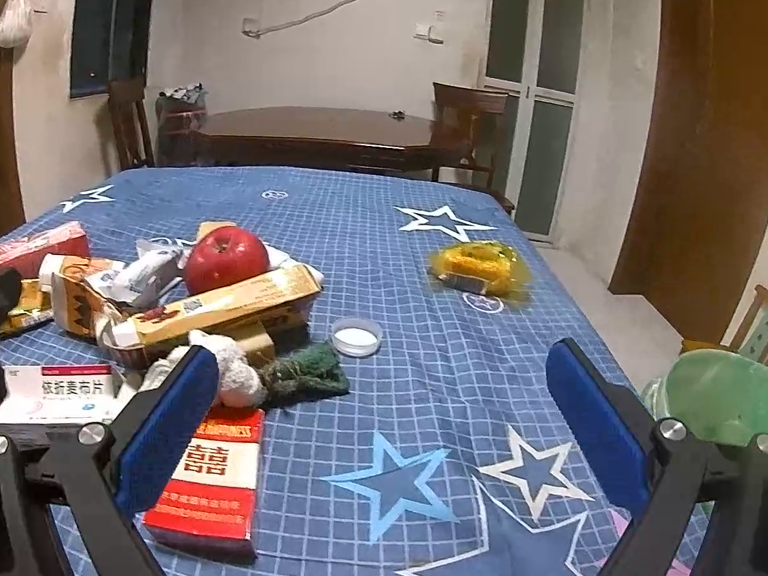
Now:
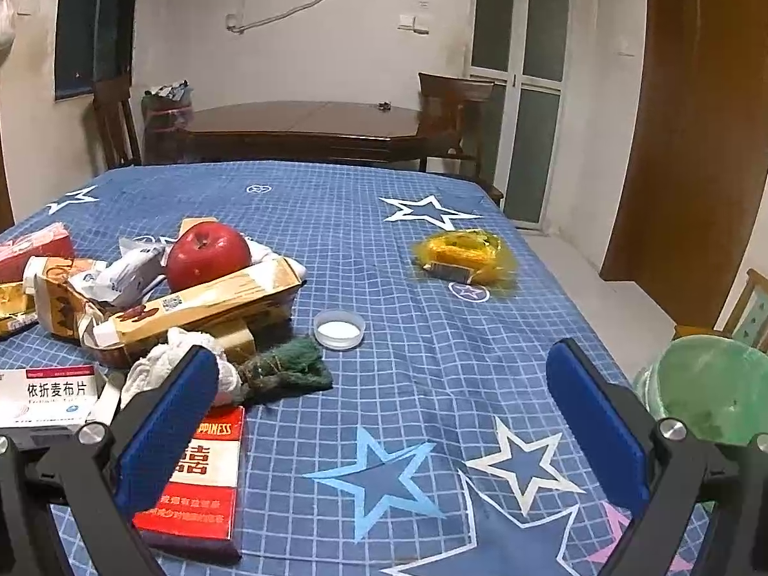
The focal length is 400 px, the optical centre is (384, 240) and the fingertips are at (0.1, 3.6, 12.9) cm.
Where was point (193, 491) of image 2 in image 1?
[212, 492]
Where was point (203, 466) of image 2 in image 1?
[222, 467]
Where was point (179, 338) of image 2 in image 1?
[200, 340]
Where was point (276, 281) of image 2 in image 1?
[296, 287]
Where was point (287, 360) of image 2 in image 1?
[306, 365]
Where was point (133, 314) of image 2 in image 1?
[153, 316]
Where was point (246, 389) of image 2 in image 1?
[265, 393]
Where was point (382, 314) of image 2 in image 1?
[398, 323]
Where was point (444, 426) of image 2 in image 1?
[459, 433]
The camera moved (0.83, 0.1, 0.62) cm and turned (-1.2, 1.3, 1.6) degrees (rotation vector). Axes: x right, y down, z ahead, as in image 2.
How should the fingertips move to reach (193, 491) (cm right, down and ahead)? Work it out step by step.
In image 1: (212, 492)
Lens distortion: too large to triangulate
Estimated depth: about 15.6 cm
Right of the camera: about -9.7 cm
Down from the camera: about 12.8 cm
Offset = (right, down, depth) - fingertips = (-9.7, 12.8, 15.6) - (0.1, 3.6, 12.9) = (-9.8, 9.2, 2.7) cm
Between the fingers? no
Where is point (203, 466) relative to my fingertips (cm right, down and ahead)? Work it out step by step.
In image 1: (222, 467)
Lens distortion: too large to triangulate
Estimated depth: about 17.2 cm
Right of the camera: about -9.7 cm
Down from the camera: about 12.1 cm
Offset = (right, down, depth) - fingertips = (-9.7, 12.1, 17.2) - (0.1, 3.6, 12.9) = (-9.8, 8.5, 4.3) cm
Between the fingers? no
